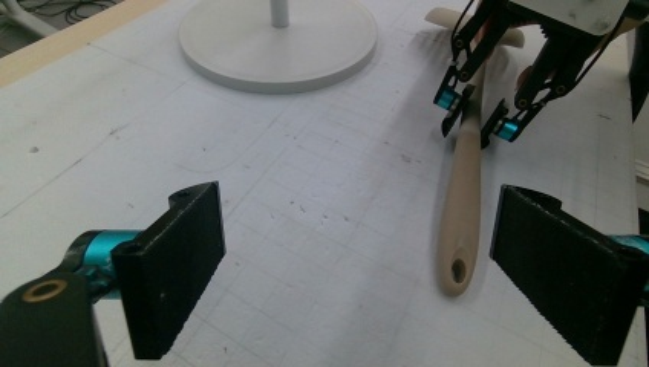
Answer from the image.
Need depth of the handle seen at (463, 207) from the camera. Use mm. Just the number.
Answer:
214
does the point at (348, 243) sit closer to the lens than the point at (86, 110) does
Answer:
yes
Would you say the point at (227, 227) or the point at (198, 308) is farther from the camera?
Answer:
point at (227, 227)
